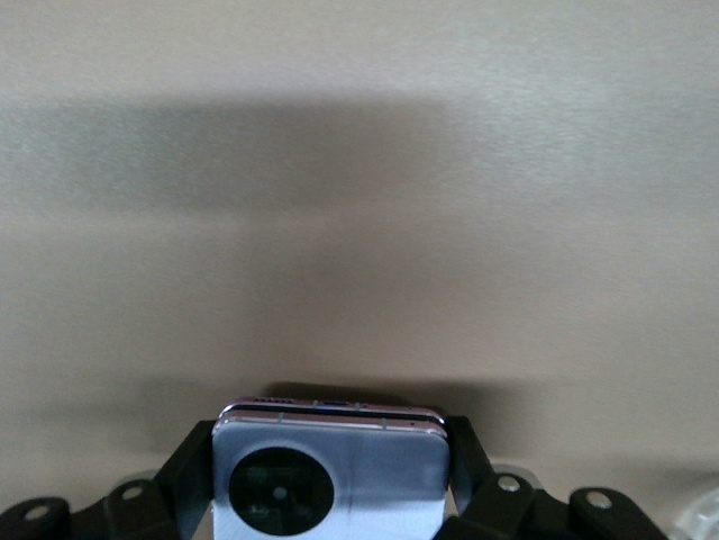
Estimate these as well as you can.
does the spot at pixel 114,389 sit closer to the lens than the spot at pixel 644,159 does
No
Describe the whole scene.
A silvery phone with pinkish edges and a round black camera area sits between two black gripper fingers at the bottom of the view. Behind it is a plain, greyish-beige surface with soft shadows, and part of a shiny, clear or whitish object shows in the lower right corner.
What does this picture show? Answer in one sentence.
It shows a silvery phone with a round black camera area between black gripper fingers, in front of a plain greyish-beige surface.
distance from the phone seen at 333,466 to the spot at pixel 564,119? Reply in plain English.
approx 11.8 centimetres
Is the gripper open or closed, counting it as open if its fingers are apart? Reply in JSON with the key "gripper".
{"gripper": "open"}
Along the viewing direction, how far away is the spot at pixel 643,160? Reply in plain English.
Estimated at 12.1 centimetres.
